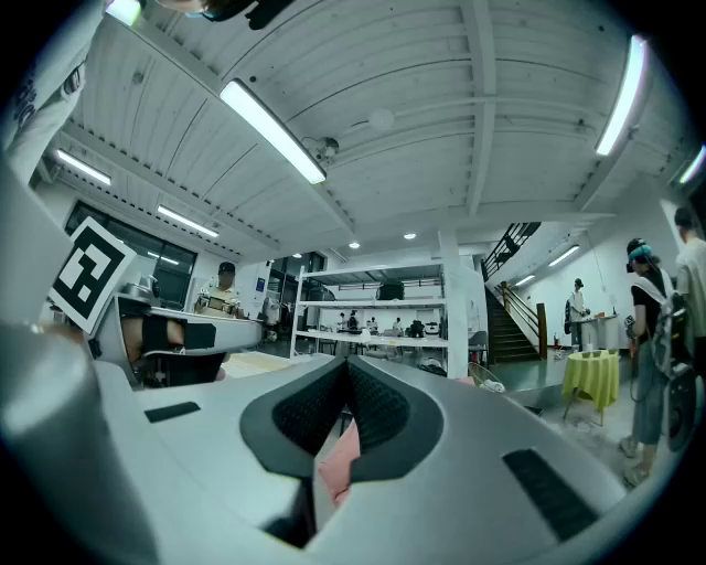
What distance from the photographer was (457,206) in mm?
2102

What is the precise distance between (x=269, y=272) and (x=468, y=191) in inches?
231.54

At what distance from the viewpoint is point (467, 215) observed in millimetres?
2017

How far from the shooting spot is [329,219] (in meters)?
2.711

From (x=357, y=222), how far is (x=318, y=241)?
0.898 metres

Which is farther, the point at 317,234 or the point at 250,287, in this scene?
the point at 250,287

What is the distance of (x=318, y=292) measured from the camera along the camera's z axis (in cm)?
230.5

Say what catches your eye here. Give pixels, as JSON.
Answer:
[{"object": "pink armchair", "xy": [340, 458]}]

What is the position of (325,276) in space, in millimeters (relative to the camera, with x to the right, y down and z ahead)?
(-359, -17, 2338)

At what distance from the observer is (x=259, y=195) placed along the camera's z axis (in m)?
2.136

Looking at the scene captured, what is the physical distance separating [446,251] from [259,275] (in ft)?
17.558

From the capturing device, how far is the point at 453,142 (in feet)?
4.008

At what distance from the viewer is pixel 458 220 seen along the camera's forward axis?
6.791ft

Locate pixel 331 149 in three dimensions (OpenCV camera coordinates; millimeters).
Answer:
(-157, -1019, 1129)

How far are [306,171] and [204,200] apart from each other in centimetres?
214.5

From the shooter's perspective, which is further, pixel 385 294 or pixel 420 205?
pixel 420 205

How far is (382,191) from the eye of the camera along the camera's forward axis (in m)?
2.046

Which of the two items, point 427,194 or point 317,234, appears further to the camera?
point 317,234
